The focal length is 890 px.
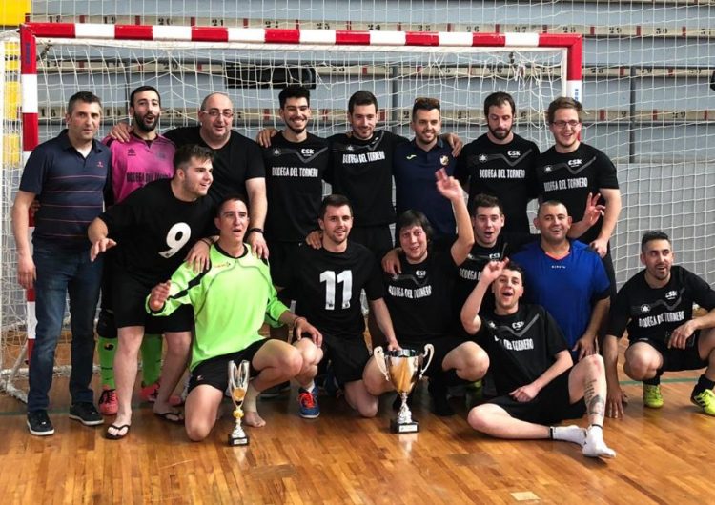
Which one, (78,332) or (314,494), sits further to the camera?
(78,332)

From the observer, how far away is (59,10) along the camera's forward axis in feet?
25.5

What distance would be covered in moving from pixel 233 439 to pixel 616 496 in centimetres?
171

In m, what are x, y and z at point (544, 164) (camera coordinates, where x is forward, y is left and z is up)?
(4.99, -1.04, 0.49)

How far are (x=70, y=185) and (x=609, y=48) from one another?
603cm

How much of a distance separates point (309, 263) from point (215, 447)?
1.08m

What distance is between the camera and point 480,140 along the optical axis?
16.8 ft

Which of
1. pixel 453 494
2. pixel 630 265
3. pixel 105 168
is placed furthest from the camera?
pixel 630 265

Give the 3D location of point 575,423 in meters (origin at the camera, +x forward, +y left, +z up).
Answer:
(4.47, -1.09, -0.86)

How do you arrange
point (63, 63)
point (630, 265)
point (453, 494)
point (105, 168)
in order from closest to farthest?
point (453, 494), point (105, 168), point (63, 63), point (630, 265)

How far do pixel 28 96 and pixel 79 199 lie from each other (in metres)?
0.79

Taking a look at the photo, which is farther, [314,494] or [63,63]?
[63,63]

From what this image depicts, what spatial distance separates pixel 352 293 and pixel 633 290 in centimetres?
149

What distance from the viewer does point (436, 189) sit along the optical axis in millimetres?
5074

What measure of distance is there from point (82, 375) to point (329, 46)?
2.37m

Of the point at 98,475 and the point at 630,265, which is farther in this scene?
the point at 630,265

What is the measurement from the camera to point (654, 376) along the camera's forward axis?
476 centimetres

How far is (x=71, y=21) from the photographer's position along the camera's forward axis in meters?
7.81

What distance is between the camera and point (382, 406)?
486 centimetres

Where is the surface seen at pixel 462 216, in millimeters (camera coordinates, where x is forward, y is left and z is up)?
(4480, -527, 179)

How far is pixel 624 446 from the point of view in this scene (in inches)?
163

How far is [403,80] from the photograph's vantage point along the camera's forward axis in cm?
795

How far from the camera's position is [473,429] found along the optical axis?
173 inches
